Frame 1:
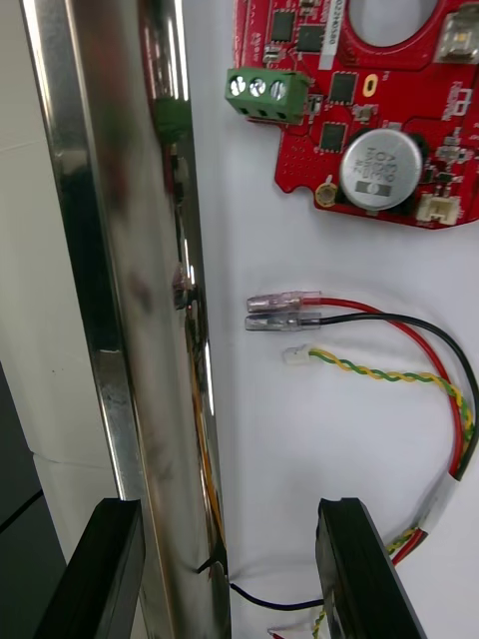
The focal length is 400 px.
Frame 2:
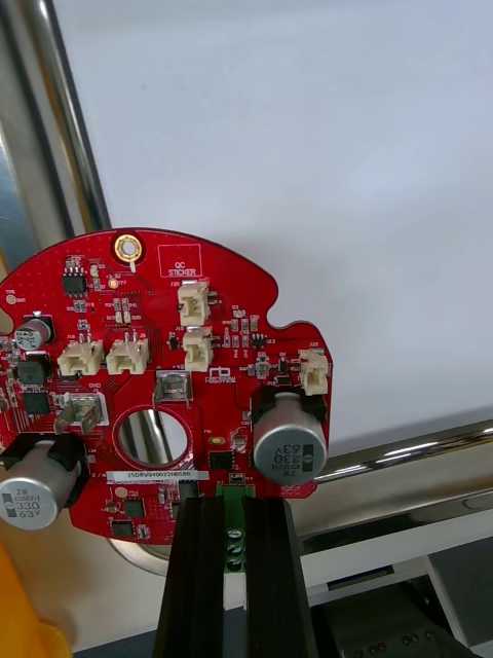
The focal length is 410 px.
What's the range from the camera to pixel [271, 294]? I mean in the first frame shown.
11.9 cm

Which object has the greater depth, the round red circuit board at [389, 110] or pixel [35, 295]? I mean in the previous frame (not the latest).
pixel [35, 295]

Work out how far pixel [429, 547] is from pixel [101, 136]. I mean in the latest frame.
27.4 cm

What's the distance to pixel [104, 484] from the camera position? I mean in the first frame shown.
17.2 cm

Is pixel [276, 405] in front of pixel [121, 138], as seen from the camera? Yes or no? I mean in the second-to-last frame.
no

